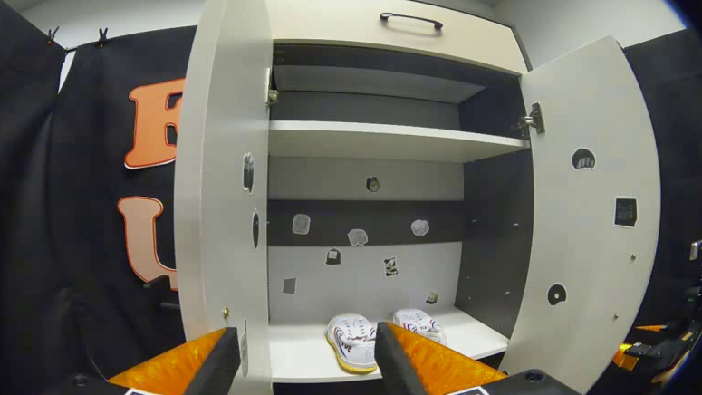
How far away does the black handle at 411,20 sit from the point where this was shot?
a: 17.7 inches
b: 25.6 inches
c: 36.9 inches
a
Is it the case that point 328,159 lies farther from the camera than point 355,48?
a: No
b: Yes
b
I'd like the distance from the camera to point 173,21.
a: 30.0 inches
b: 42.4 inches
a
